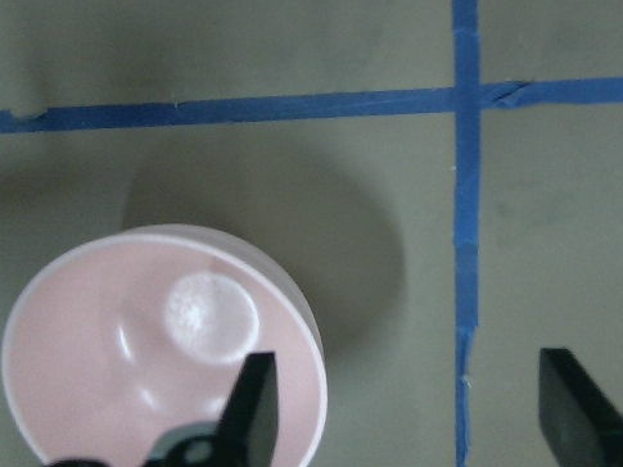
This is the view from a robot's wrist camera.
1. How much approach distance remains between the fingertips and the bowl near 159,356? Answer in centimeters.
Roughly 9.7 cm.
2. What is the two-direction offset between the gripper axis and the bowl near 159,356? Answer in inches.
It's 4.0 in to the left and 1.5 in down in the gripper's frame.
